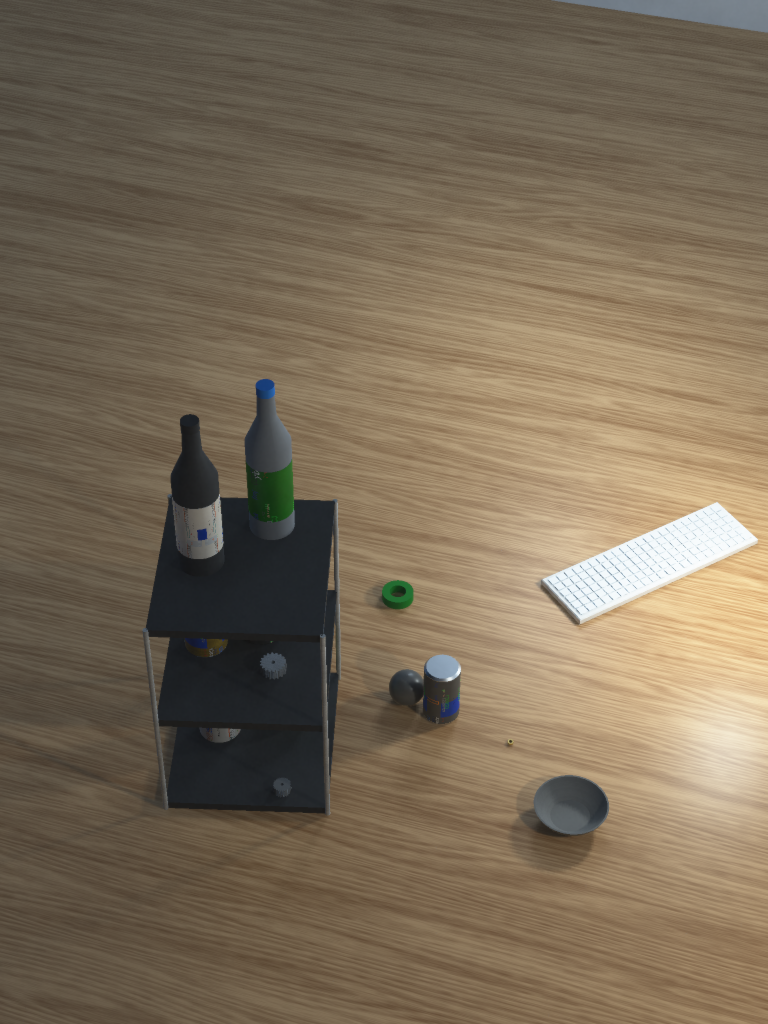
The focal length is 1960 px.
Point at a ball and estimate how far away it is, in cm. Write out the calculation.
Location: (406, 687)
Endpoints: (406, 669), (406, 705)
Span in the image = 705 - 669 = 36 px
Real span ~ 6.5 cm
Depth = focal length * real span / span in the image = 1960 * 6.5 / 36 = 353.9 cm
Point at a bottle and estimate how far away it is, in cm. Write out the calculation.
Location: (269, 469)
Endpoints: (246, 460), (291, 458)
Span in the image = sqrt((291 - 246)**2 + (460 - 458)**2) = 45 px
Real span ~ 7.3 cm
Depth = focal length * real span / span in the image = 1960 * 7.3 / 45 = 318.0 cm
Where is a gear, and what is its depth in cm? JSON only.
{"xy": [282, 787], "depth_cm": 341.0}
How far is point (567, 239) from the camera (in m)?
4.689
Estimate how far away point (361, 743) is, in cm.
352.6
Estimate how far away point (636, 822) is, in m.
3.395
